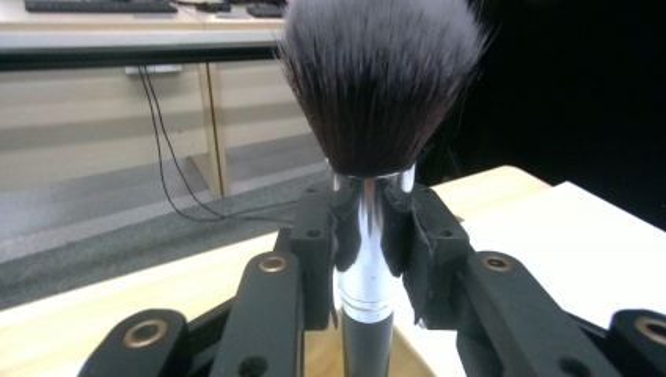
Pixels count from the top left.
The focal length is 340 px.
The offset in depth of the spot at pixel (509, 90) relative to the spot at pixel (131, 299) is 867 mm.
In the comparison between the makeup brush located at (369, 228) and the spot at pixel (46, 266), the closer to the camera is the makeup brush located at (369, 228).
The distance from the camera to the spot at pixel (167, 55) exceeds that to the spot at pixel (390, 242) by 696 mm.
Comparing how far the spot at pixel (281, 274) and the spot at pixel (8, 316) are from the camera, the farther is the spot at pixel (8, 316).
The straight-line distance between the spot at pixel (509, 90) and the makeup brush located at (369, 228) is 1318 mm.
